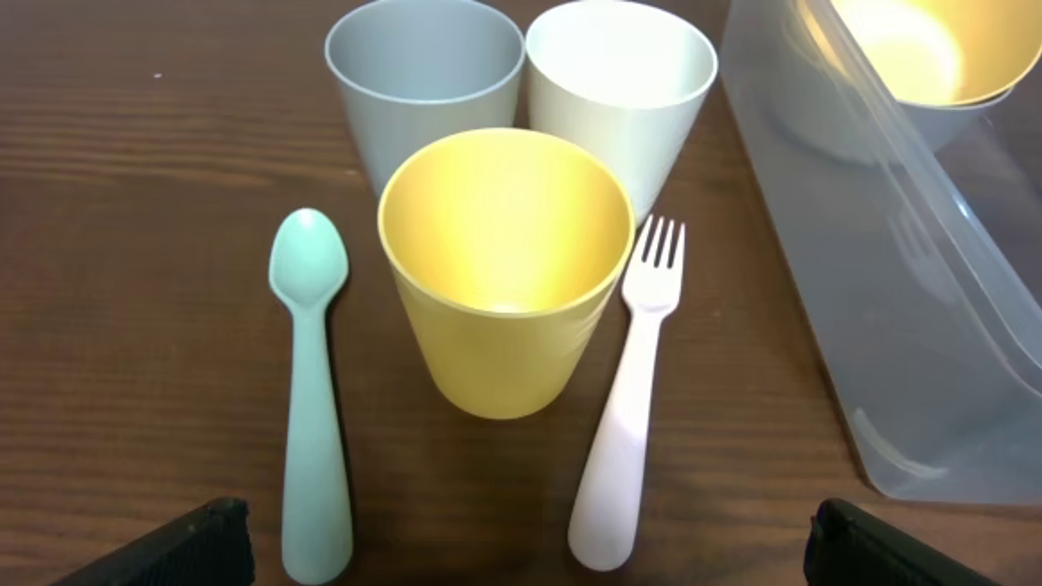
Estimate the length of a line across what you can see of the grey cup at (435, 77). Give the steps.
Real span ≈ 7.3 cm
Opposite edges: (345, 109), (523, 47)
Span in the image = √((523 − 345)² + (109 − 47)²) = 188 px
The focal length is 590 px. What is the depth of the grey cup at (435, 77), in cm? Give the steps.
Distance = focal length × real span / span in the image = 590 × 7.3 / 188 = 22.9 cm
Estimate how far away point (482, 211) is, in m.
0.207
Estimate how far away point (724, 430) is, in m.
0.227
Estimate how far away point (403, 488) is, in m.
0.206
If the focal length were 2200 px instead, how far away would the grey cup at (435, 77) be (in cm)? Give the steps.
Distance = focal length × real span / span in the image = 2200 × 7.3 / 188 = 85.4 cm
